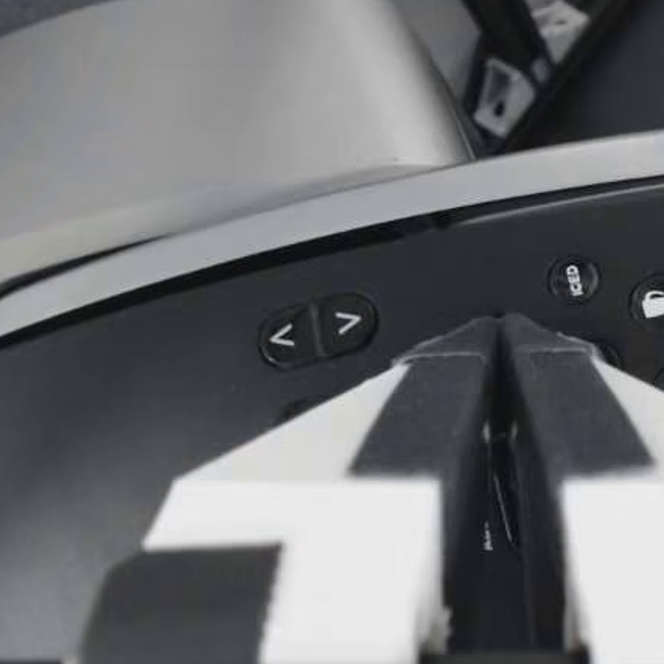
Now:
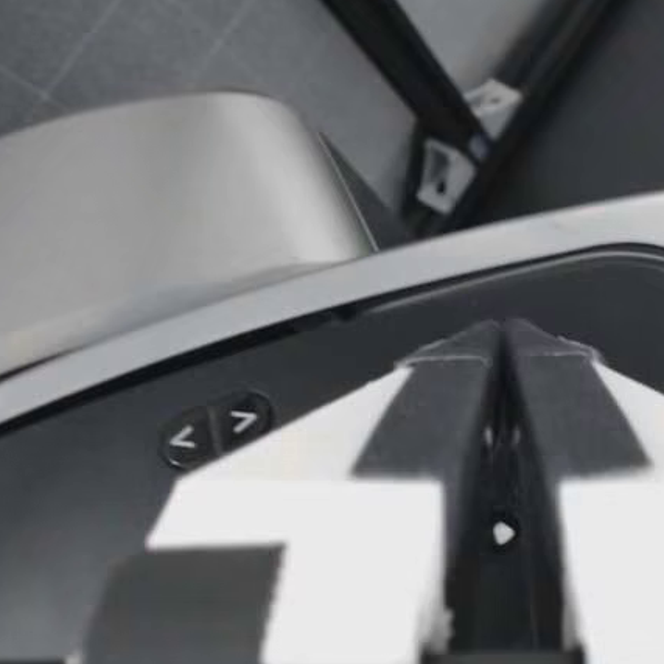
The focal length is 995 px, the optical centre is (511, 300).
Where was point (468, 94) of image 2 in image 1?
[535, 11]
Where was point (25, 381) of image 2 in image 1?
[108, 266]
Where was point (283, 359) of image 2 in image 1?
[387, 263]
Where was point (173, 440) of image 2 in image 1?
[272, 338]
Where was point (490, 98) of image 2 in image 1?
[556, 19]
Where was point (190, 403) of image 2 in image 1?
[291, 300]
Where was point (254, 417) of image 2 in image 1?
[359, 319]
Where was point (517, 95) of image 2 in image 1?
[583, 18]
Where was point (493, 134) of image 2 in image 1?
[557, 57]
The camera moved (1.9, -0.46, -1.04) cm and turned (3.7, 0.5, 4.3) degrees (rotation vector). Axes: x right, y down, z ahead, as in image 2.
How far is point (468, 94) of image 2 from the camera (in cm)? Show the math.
In image 1: (535, 11)
Lens distortion: small
Without the rotation = (535, 11) rotated by (-3.7, -0.5, -4.3) degrees = (507, 79)
Parallax in x = 507 - 468 = 39 px
Pixels from centre = 507 - 511 = -4 px
Depth = (focal length * move right - pixels from centre * move ahead) / parallax = (995 * 1.9 - (-4) * (-1.04)) / 39 = (1890.5 - 4.16) / 39 = 1886.34 / 39 = 48.4 cm
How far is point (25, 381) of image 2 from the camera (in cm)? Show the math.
In image 1: (108, 266)
Lens distortion: small
Without the rotation = (108, 266) rotated by (-3.7, -0.5, -4.3) degrees = (99, 361)
Parallax in x = 99 - 25 = 74 px
Pixels from centre = 99 - 511 = -412 px
Depth = (focal length * move right - pixels from centre * move ahead) / parallax = (995 * 1.9 - (-412) * (-1.04)) / 74 = (1890.5 - 428.48) / 74 = 1462.02 / 74 = 19.8 cm
